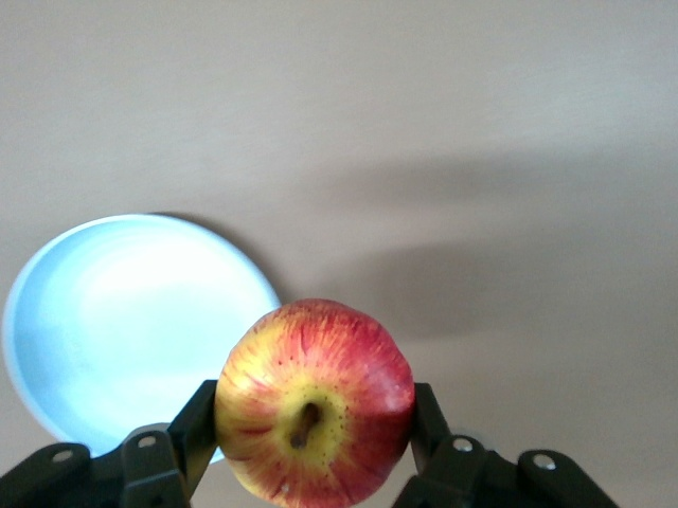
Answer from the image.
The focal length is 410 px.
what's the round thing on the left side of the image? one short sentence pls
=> It's a light blue plate.
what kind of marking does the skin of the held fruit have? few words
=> red streaks over yellow
Of the two, the surface at <320, 34> and the apple at <314, 401>, which one is farther back? Reply in plain English.
=> In terms of distance to the camera, between the surface at <320, 34> and the apple at <314, 401> the larger belongs to the surface at <320, 34>.
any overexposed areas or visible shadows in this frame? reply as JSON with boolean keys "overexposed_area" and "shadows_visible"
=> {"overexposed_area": true, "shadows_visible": true}
